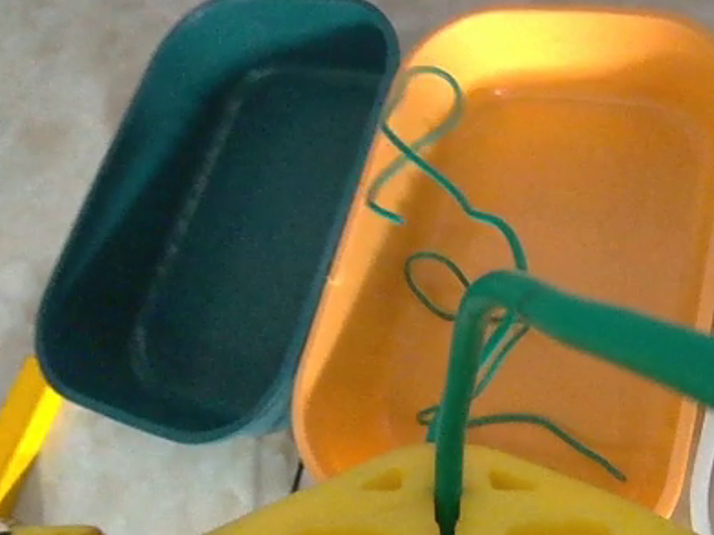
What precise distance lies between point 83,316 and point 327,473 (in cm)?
18.8

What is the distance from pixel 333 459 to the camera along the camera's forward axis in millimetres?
321

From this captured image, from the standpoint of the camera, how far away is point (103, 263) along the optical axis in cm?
42.6

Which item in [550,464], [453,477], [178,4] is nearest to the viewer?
[453,477]

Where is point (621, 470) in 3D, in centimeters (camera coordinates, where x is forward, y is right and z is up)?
(31.3, 11.7, -8.9)

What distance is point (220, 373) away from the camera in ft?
1.371

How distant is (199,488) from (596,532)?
1.191 ft

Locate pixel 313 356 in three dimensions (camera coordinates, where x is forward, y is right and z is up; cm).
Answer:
(32.5, -1.9, -3.9)

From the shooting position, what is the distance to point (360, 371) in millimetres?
355

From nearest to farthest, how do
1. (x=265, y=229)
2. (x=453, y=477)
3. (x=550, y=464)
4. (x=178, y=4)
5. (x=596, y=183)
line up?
1. (x=453, y=477)
2. (x=550, y=464)
3. (x=596, y=183)
4. (x=265, y=229)
5. (x=178, y=4)

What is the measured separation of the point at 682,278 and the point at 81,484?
0.349 metres

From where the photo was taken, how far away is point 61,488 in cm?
44.3

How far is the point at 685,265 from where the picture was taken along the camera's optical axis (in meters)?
0.322

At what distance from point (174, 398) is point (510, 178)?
0.223 meters

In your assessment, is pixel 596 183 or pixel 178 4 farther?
pixel 178 4

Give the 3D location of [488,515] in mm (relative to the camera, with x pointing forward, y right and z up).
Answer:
(73, 13, -25)

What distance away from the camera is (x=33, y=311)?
0.499m

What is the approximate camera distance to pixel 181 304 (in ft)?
1.460

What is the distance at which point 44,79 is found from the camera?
22.71 inches

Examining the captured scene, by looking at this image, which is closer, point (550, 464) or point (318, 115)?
point (550, 464)

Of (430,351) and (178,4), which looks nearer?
(430,351)

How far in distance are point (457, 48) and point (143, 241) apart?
0.221 m

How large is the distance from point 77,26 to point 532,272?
0.430 m
